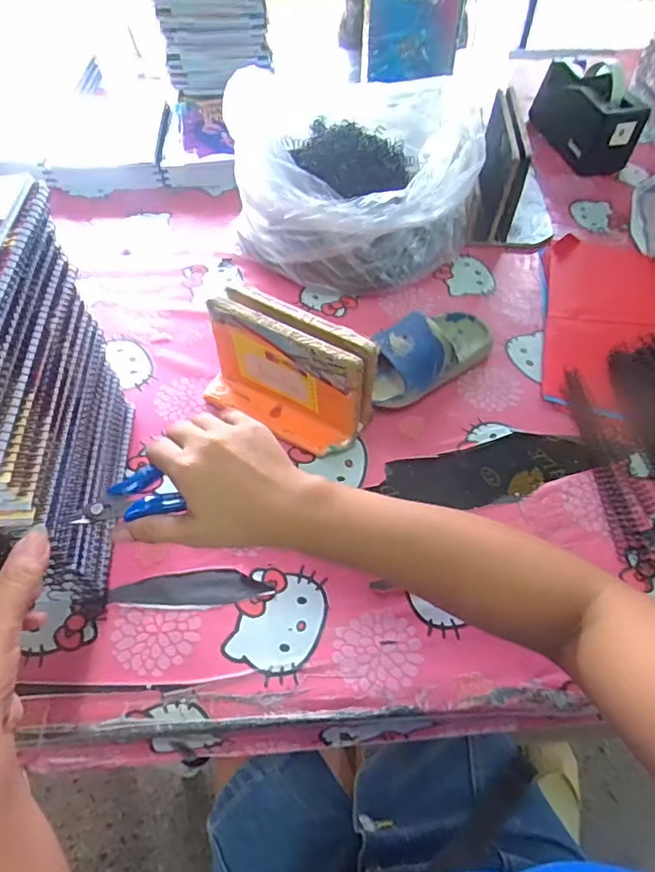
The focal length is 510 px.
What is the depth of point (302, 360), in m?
0.450
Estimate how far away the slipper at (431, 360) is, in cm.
53.3
